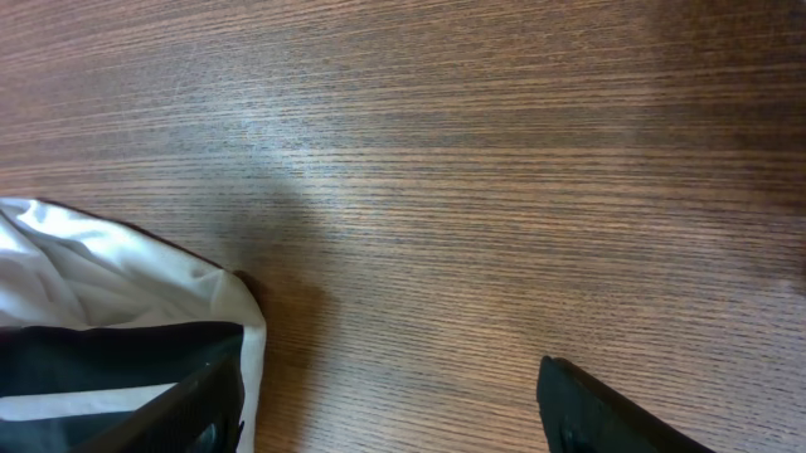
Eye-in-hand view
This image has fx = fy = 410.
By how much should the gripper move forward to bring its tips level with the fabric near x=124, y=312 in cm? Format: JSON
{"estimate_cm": 9.9}
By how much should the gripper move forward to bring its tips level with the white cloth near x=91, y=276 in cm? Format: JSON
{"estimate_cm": 11.4}
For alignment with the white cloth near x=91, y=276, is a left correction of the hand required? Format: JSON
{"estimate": true}
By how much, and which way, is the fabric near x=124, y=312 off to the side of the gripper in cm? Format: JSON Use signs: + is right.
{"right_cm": -14.3}
